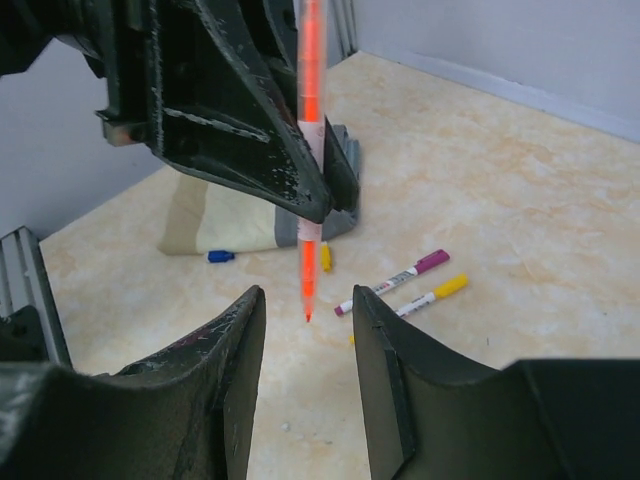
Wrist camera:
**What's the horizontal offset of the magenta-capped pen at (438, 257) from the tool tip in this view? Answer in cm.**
Right by 13 cm

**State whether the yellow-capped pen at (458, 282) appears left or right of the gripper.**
Right

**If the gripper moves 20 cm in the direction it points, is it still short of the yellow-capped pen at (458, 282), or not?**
No

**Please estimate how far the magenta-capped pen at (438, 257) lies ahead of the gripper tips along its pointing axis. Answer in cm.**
18 cm

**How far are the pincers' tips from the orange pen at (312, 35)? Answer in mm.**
92 mm

